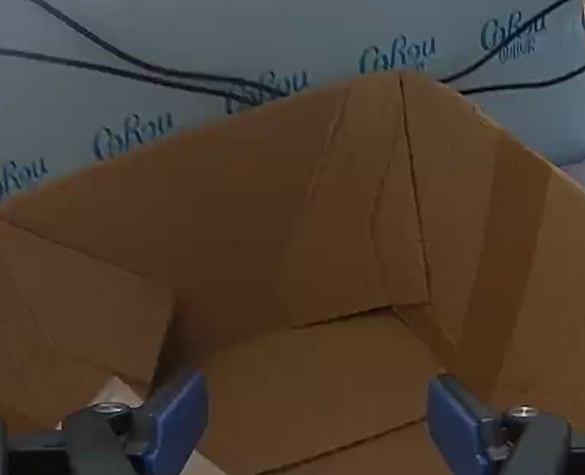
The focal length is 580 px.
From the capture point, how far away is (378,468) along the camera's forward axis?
28.0cm

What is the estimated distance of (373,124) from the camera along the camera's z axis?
1.153 feet

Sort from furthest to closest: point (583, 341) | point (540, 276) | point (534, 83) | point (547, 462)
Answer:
point (534, 83) > point (540, 276) > point (583, 341) > point (547, 462)

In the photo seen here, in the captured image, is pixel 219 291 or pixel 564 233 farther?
pixel 219 291

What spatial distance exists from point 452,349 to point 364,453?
0.247 ft

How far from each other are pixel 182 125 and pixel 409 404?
8.49 inches

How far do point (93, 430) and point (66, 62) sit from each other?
29.7 centimetres

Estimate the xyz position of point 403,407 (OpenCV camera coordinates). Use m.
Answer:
(0.060, 0.093, 0.307)

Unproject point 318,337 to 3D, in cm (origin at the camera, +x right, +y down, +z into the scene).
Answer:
(1.7, 6.5, 37.6)

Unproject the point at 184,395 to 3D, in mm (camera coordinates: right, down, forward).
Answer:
(-22, 32, 116)

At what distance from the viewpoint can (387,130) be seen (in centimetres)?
35.1

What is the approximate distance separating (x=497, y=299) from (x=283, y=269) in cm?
15.9

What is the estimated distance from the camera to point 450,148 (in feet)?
0.975

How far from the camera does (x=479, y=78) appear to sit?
375mm

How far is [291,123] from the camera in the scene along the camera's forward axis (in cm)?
35.0

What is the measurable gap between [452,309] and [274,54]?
0.185 meters

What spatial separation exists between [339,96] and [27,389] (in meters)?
0.253

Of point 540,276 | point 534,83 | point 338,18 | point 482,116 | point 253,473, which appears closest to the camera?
point 540,276

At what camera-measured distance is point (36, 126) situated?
0.342 m

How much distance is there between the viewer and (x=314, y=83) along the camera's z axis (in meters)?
0.359

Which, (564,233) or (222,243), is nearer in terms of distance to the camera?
(564,233)

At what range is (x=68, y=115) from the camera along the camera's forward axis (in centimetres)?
34.3

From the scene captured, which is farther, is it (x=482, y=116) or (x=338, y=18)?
(x=338, y=18)
